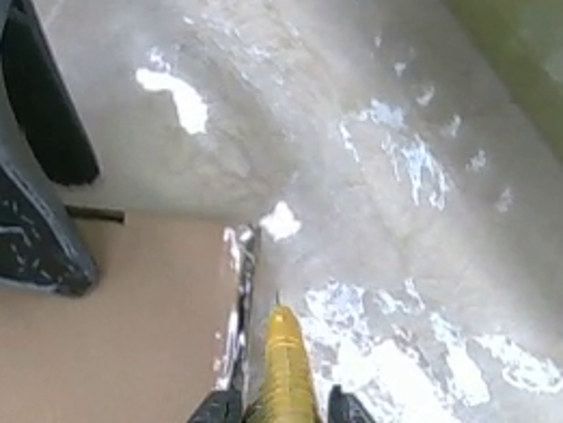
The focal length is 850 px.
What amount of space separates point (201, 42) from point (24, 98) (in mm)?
78

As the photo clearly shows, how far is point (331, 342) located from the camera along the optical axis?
0.953ft

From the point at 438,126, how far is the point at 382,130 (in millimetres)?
20

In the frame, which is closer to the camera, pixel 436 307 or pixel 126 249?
pixel 126 249

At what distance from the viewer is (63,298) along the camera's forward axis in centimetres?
26.7

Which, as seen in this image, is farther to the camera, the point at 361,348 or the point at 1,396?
the point at 361,348

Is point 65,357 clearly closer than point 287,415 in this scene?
No

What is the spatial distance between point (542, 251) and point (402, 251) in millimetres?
48

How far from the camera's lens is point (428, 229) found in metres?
0.297

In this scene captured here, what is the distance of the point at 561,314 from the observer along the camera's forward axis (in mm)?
287

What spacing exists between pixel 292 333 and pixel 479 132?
0.528ft

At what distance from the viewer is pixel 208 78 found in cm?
31.6

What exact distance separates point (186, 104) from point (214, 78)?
0.014 meters

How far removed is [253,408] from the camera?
0.142 m

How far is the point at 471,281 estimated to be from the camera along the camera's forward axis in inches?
11.50

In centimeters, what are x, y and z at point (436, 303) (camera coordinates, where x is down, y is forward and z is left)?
(3.2, 29.1, -5.4)

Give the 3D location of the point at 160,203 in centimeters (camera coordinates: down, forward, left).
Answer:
(-0.2, 30.6, 4.3)

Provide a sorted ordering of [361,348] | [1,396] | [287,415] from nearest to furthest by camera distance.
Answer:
[287,415] → [1,396] → [361,348]

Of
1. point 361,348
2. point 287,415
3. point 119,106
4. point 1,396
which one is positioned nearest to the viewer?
point 287,415

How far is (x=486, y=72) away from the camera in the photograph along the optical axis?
12.19 inches

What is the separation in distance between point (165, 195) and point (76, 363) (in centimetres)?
7.3

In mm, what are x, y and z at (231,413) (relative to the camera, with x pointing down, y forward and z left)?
(31, 128, 8)

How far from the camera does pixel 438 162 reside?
0.994 ft
